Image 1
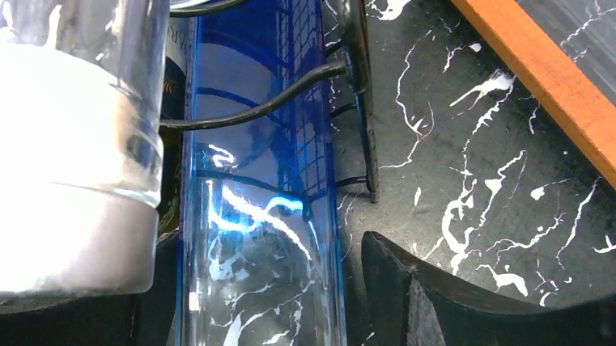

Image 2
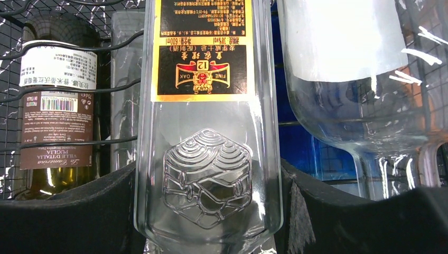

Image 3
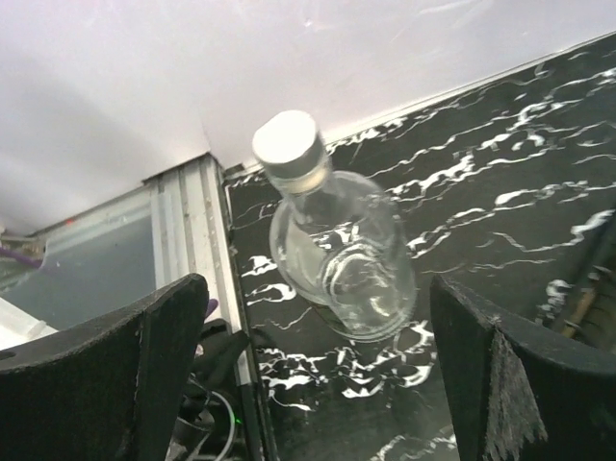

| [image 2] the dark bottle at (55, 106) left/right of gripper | Left. |
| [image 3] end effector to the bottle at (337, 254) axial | 0.076 meters. |
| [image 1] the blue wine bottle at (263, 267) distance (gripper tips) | 0.012 meters. |
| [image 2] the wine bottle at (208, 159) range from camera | 0.095 meters. |
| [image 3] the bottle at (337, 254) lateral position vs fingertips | 0.009 meters to the right. |
